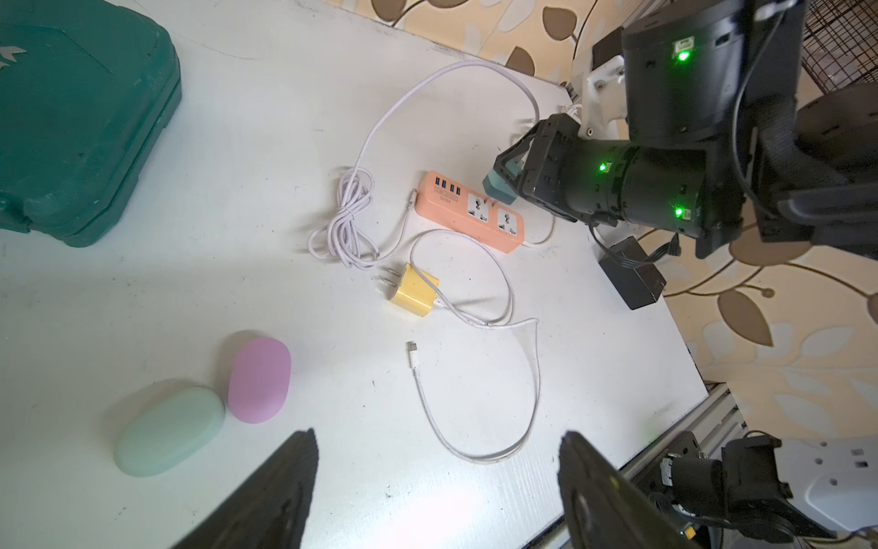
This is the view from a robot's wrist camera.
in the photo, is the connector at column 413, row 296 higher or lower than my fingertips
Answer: higher
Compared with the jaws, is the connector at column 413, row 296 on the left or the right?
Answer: left
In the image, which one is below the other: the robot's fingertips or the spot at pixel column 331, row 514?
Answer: the spot at pixel column 331, row 514
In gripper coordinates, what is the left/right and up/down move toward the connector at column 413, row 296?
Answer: 0.025 metres to the left, 0.076 metres down
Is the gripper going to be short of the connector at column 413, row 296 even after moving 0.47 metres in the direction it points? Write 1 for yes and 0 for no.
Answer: 0
